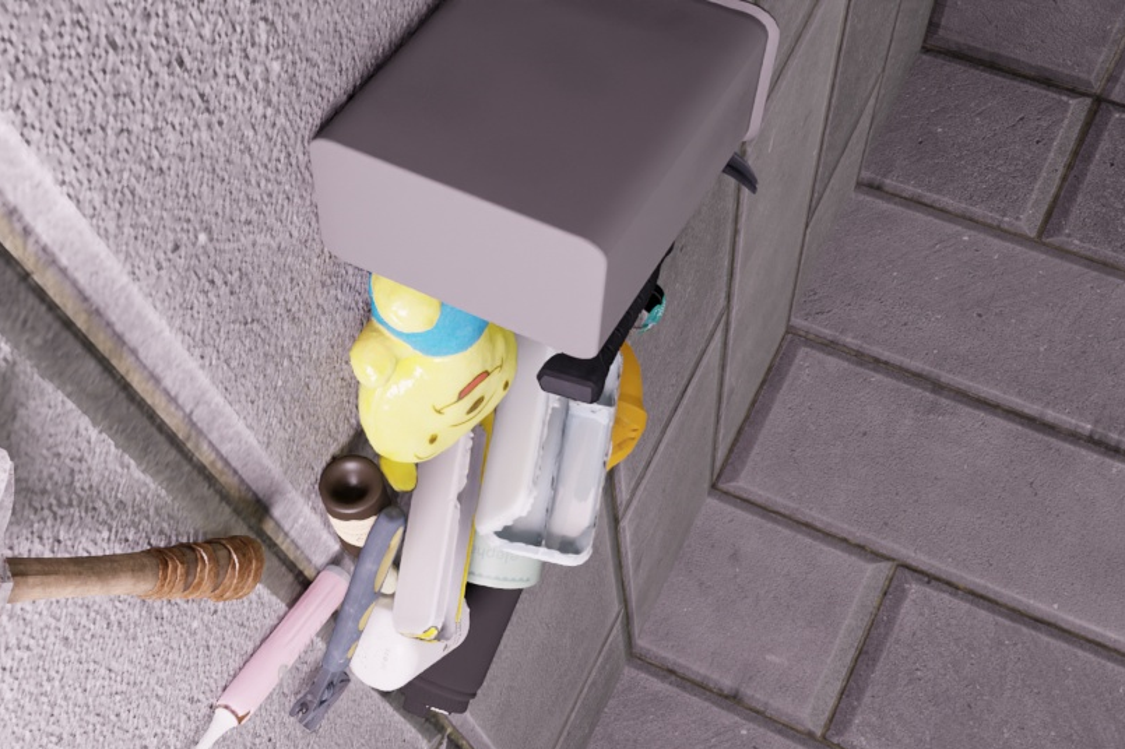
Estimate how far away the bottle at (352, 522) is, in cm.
96.4
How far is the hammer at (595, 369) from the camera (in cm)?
101.2
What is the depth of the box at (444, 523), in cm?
100.6
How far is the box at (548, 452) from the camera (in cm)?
100.6
